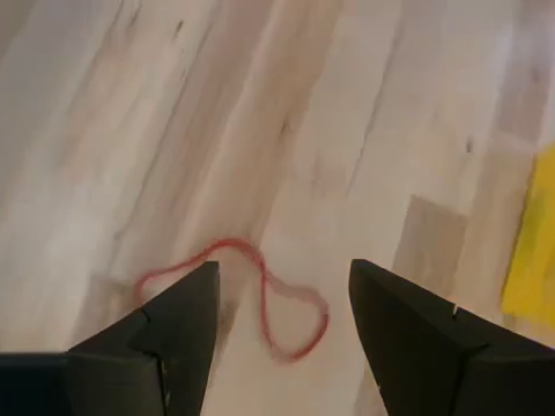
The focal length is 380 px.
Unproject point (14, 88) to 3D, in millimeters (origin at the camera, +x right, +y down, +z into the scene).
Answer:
(-148, -67, 200)

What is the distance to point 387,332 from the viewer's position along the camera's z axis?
0.084 metres

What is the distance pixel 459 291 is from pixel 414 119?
121 millimetres

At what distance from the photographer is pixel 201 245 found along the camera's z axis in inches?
8.49

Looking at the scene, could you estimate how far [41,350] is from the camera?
187mm

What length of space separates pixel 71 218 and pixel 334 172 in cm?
16.0

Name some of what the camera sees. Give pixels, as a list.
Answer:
- red band [263, 274]

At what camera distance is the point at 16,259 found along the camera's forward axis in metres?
0.189

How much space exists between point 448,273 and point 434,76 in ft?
0.460

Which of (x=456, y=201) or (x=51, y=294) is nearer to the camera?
(x=51, y=294)

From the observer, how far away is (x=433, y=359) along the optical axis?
68mm

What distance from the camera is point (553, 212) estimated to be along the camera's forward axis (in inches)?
9.80

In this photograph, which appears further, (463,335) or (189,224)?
(189,224)

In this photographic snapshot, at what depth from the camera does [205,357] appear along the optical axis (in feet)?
0.275

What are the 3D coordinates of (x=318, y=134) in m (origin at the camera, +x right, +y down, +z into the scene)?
(0.026, -0.048, 0.246)

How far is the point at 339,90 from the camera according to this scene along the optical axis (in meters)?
0.255

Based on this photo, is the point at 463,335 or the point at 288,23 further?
the point at 288,23

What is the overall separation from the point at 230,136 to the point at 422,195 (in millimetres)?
135
